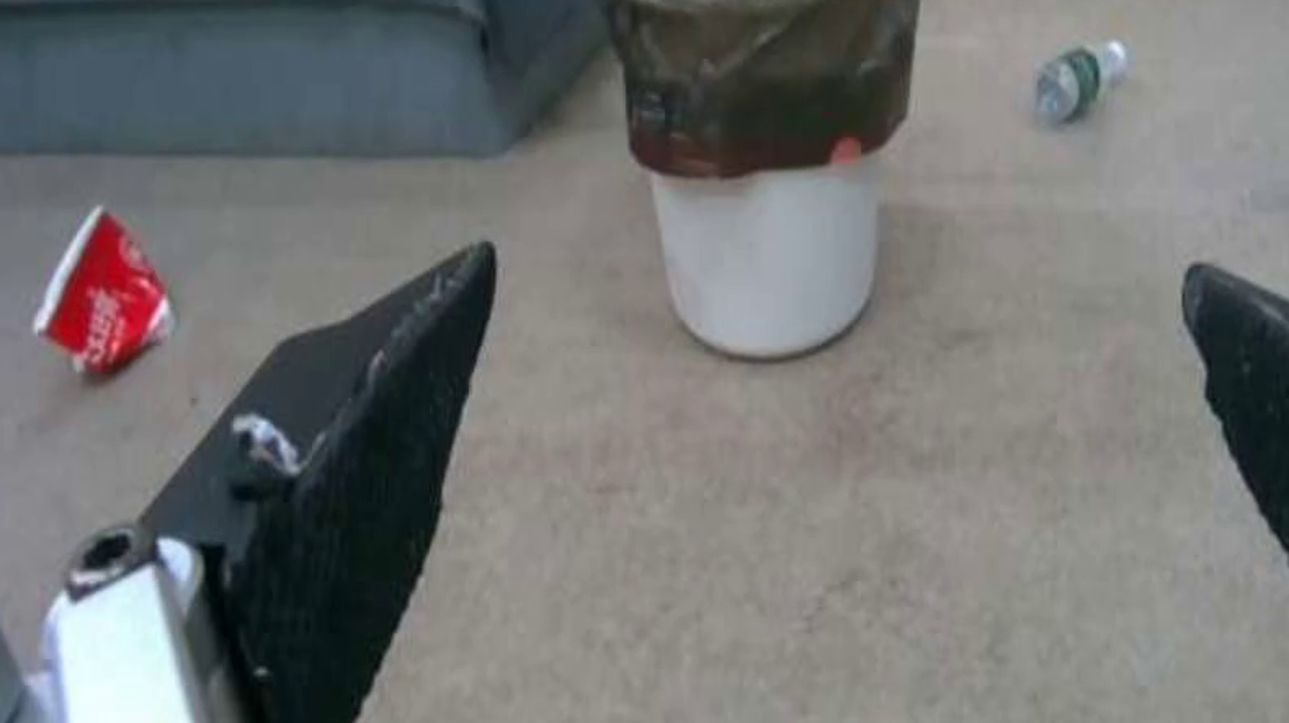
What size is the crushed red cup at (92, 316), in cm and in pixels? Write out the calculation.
True span: about 11.7 cm
Edges: (64, 351), (143, 255)
Span in the image = sqrt((143 - 64)^2 + (351 - 255)^2) = 124 px
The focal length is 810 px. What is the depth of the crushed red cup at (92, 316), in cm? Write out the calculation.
Depth = focal length * true span / span in the image = 810 * 11.7 / 124 = 76.4 cm
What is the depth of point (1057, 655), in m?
0.471
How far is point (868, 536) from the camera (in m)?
0.546
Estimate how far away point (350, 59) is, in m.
1.018
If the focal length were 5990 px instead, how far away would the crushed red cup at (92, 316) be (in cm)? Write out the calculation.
Depth = focal length * true span / span in the image = 5990 * 11.7 / 124 = 565.2 cm
